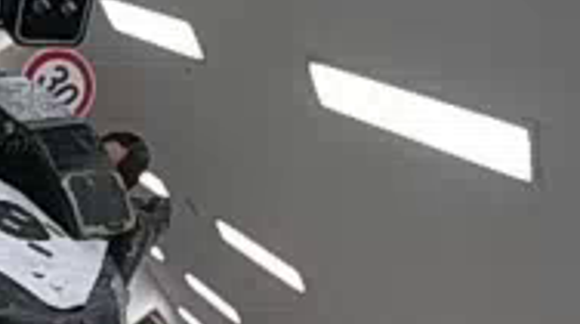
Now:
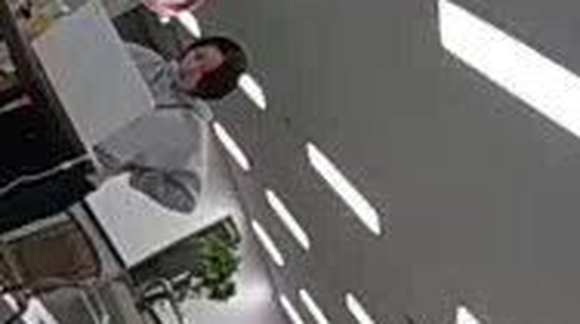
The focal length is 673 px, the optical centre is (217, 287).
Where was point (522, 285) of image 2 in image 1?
[449, 307]
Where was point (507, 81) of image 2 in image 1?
[387, 124]
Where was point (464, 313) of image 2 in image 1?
out of view
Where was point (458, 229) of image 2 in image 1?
[377, 269]
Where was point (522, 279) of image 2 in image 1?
[448, 301]
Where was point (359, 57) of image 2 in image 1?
[246, 131]
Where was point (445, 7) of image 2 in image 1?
[315, 71]
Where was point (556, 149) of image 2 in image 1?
[447, 175]
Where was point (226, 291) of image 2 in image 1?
out of view
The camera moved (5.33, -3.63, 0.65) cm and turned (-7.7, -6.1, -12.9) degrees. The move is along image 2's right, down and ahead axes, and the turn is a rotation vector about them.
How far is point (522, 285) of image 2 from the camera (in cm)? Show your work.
In image 1: (449, 307)
Lens distortion: small
With the camera's turn undone = (449, 307) rotated by (7.7, 6.1, 12.9) degrees = (531, 278)
Disparity in x = 531 - 522 = 9 px, too small to triangulate
Depth by eye ≈ 384.6 cm
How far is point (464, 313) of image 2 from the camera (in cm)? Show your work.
In image 1: out of view, so can't triangulate
Depth by eye ≈ 476.1 cm
